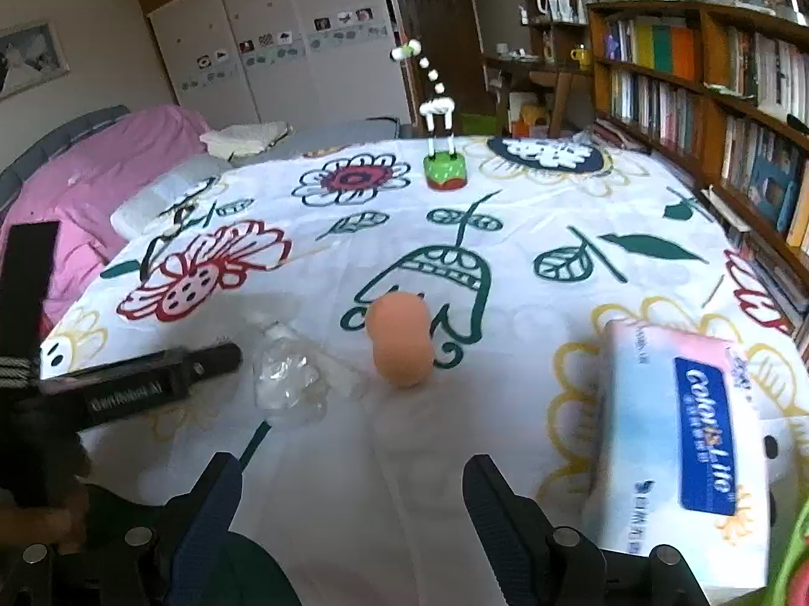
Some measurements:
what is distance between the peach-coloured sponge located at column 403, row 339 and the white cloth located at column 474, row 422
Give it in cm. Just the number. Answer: 5.8
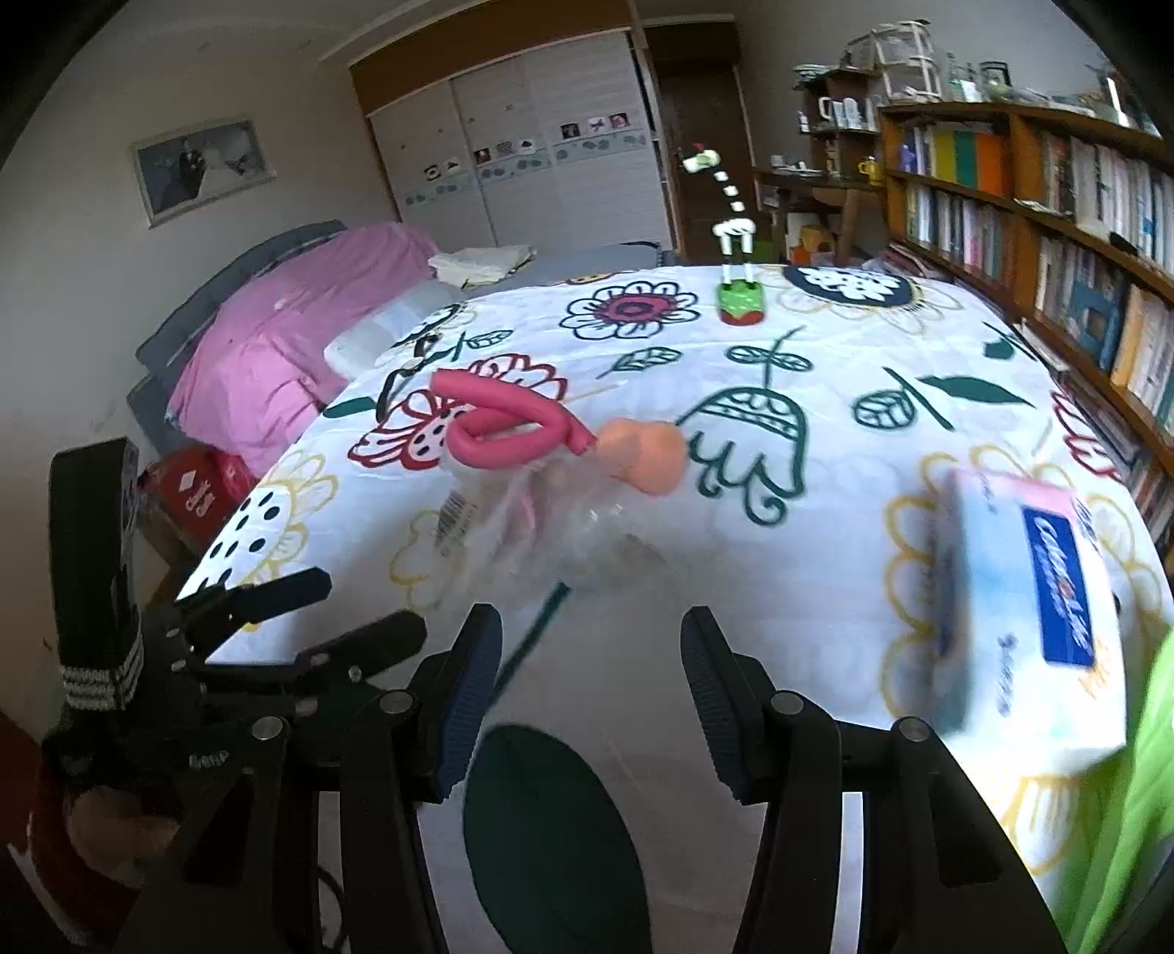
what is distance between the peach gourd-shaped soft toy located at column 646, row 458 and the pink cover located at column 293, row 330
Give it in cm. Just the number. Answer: 155.6
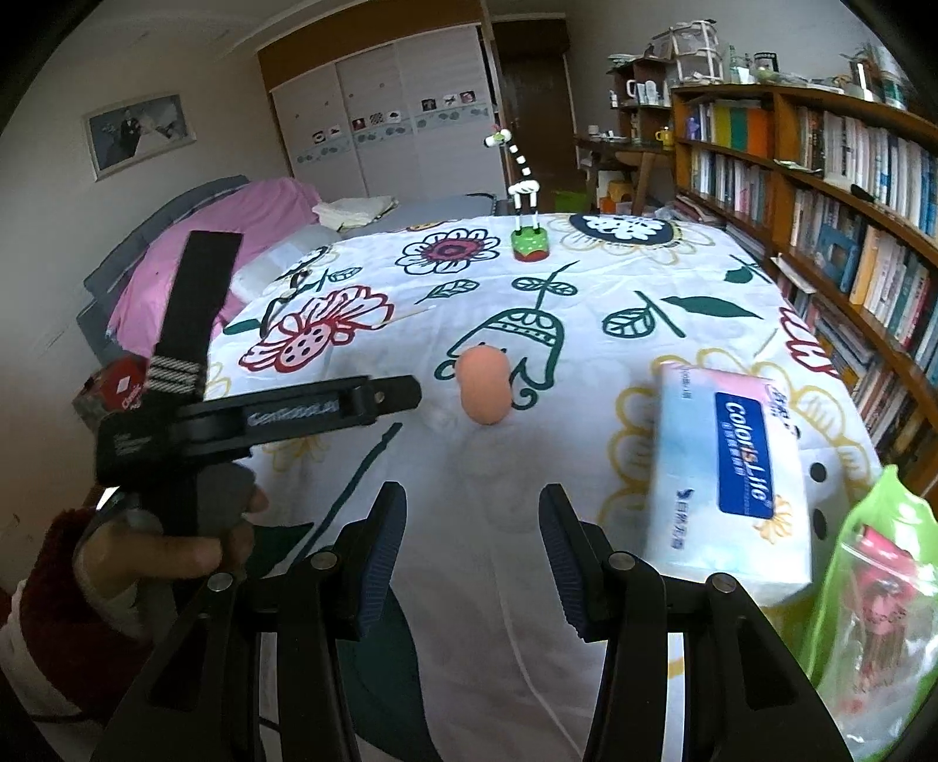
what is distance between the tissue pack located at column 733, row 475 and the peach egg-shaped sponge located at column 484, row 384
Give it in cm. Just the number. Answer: 15.7
